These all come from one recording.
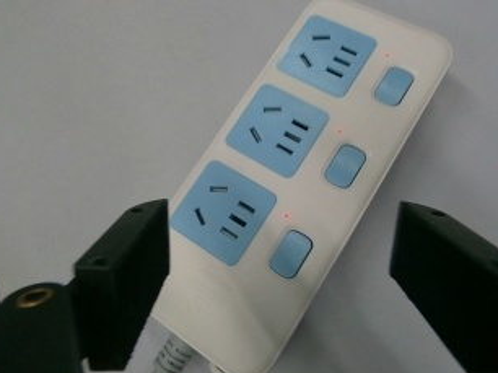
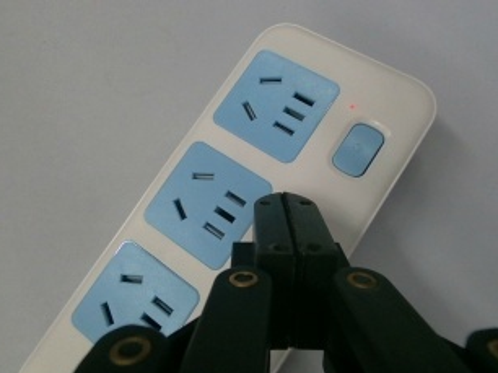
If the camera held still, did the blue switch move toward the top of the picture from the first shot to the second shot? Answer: yes
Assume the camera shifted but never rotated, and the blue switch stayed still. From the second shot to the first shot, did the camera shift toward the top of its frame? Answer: yes
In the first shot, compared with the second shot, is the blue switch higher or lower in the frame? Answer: lower
